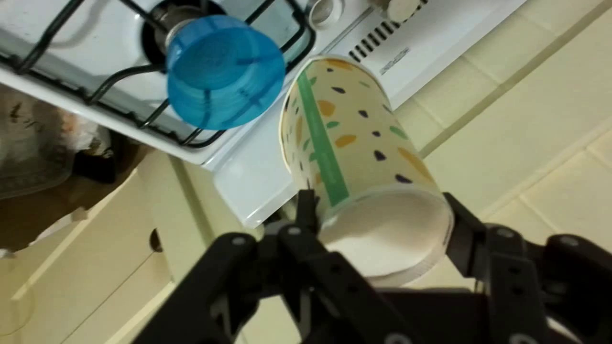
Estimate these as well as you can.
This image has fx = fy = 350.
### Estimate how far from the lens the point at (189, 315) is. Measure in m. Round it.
0.08 m

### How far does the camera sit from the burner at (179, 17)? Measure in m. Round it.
0.36 m

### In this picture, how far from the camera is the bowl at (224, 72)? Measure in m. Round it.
0.39 m

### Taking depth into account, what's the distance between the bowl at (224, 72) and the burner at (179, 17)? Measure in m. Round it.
0.07 m

